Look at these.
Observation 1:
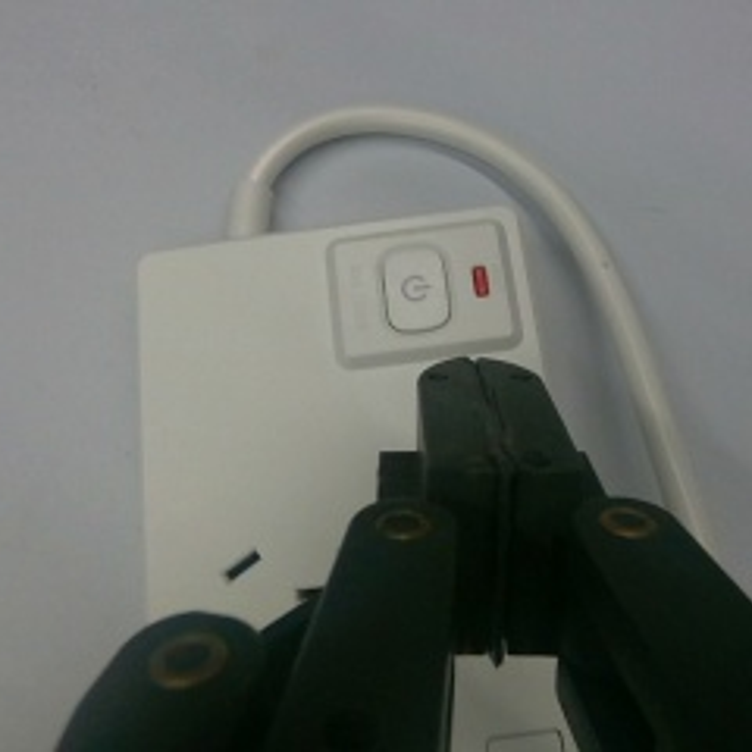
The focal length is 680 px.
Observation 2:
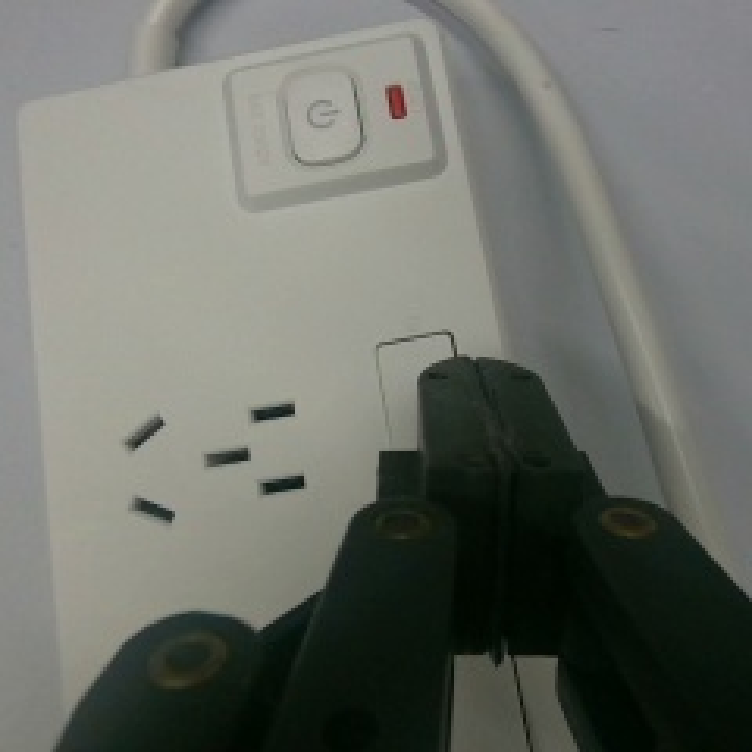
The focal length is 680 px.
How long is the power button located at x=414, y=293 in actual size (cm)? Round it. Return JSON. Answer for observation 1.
{"estimate_cm": 2}
